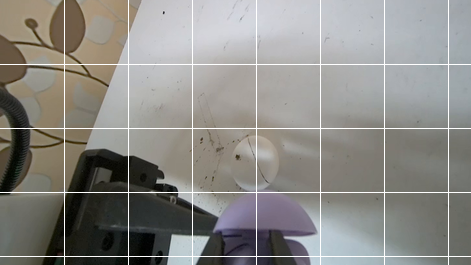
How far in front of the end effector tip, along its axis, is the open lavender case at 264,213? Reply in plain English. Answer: I'd say 0.006 m.
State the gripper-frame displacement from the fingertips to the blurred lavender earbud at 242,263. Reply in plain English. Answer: Should be 0.001 m to the left, 0.003 m down and 0.006 m back.
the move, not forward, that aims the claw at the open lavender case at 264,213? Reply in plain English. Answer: Shift 0.009 m to the right and 0.011 m up.
